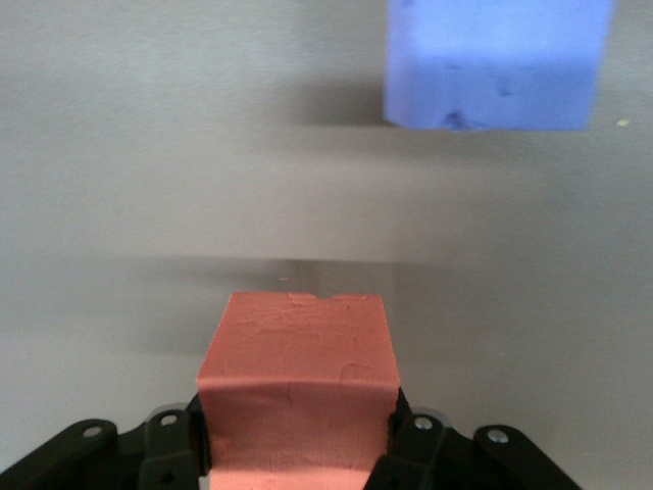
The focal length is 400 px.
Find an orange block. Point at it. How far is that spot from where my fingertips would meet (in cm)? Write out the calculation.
Where the fingertips would meet: at (304, 398), depth ≈ 16.4 cm
Orange block: at (298, 380), depth ≈ 11.5 cm
Forward = object depth - fingertip depth = 11.5 - 16.4 = -4.9 cm
Right of the fingertips ≈ 0.1 cm
Down from the fingertips ≈ -2.4 cm
Straight-line distance = √(forward² + right² + down²) = √((-4.9)² + 0.1² + (-2.4)²) = 5.5 cm
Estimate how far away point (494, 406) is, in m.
0.250
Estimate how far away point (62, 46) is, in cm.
18.0
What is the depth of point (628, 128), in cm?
18.7
